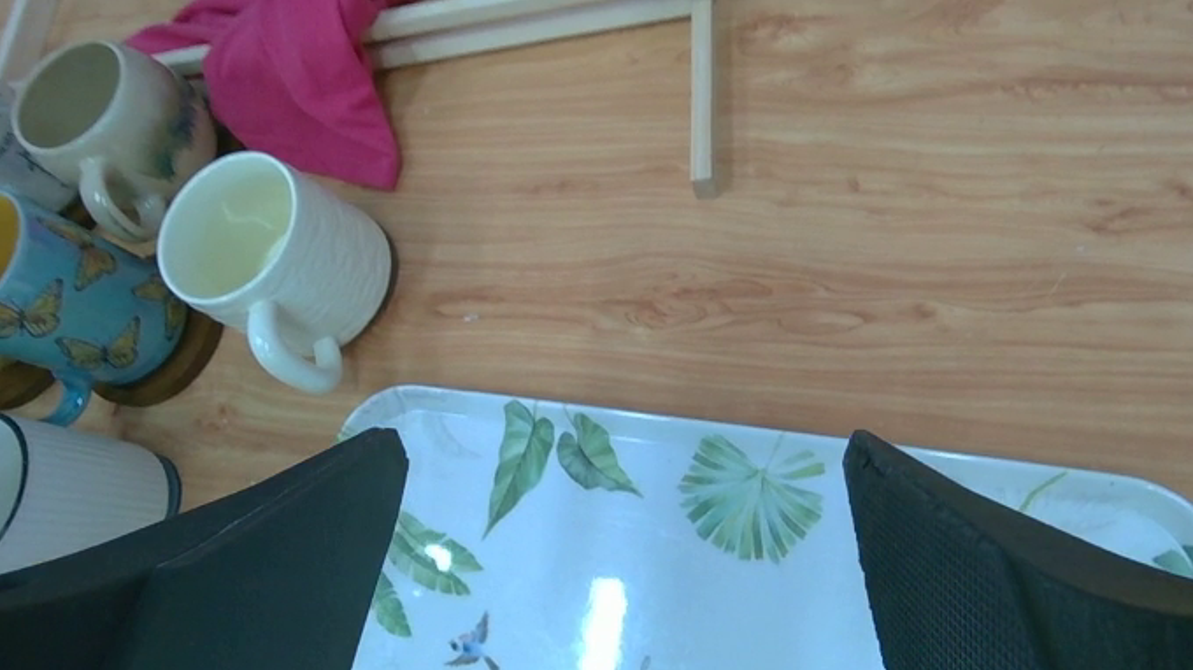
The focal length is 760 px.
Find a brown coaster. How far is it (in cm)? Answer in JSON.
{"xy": [158, 386], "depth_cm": 49.2}
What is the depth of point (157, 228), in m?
0.487
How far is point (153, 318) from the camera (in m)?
0.471
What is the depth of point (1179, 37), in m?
0.401
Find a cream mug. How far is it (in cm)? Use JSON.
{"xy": [113, 123], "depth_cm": 45.6}
